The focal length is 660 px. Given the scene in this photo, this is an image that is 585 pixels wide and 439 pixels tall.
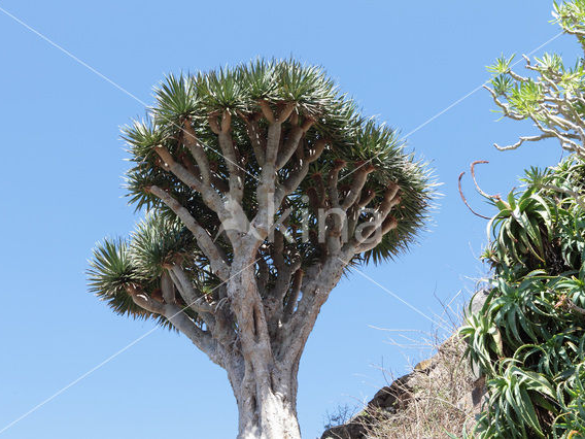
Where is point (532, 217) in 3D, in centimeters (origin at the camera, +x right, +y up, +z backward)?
(193, 1, -529)

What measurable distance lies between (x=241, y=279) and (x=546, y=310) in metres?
4.21

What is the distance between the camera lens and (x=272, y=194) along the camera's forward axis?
28.3 feet

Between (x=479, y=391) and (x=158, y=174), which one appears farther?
(x=158, y=174)

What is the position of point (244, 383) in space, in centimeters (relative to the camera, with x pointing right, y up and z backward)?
(-60, -205, -826)

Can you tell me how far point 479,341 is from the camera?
5.11 meters

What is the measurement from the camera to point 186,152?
370 inches

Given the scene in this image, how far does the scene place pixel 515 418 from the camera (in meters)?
4.74

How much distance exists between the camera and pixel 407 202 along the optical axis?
985 centimetres

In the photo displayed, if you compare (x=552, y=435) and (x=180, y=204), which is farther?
(x=180, y=204)

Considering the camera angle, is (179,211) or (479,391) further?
(179,211)

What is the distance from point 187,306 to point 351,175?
9.87ft

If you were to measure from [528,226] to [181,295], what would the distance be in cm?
567

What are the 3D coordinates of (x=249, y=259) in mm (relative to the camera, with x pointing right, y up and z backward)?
(-543, -503, -8405)

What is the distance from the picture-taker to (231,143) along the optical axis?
28.9ft

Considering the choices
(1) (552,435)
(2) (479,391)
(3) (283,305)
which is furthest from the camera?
(3) (283,305)

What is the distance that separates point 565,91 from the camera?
16.2 ft

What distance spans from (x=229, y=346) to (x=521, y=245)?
4.62 metres

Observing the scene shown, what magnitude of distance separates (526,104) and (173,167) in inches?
206

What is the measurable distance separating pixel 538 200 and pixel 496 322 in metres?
1.03

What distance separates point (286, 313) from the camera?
368 inches

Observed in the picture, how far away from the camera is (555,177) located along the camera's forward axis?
19.1 ft

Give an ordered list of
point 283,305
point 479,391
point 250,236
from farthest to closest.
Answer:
point 283,305 > point 250,236 > point 479,391
